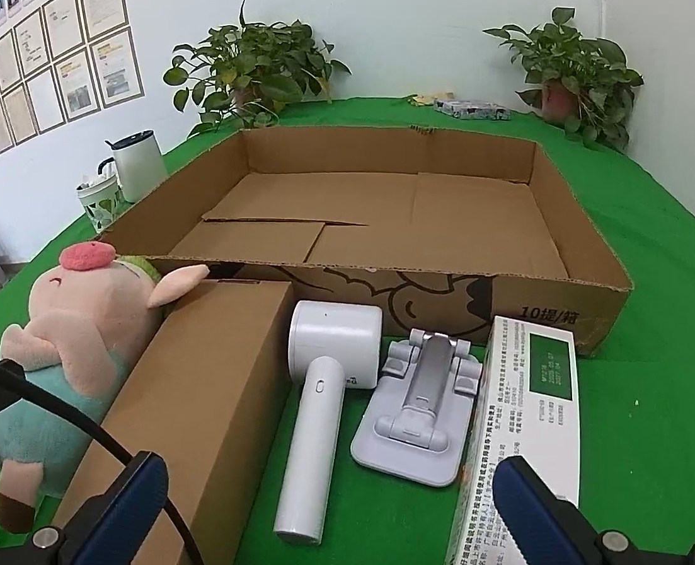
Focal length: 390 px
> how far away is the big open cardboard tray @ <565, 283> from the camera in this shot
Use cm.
22.4 centimeters
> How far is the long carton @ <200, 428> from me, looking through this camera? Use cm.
16.4 centimeters
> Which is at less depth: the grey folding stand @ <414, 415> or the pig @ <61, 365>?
the pig
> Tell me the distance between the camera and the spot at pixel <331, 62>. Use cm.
112.9 centimeters
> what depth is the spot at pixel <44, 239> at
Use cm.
172.3 centimeters
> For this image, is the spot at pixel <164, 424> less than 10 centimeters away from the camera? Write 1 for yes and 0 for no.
0
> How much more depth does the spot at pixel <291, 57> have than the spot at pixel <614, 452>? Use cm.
77.4 centimeters
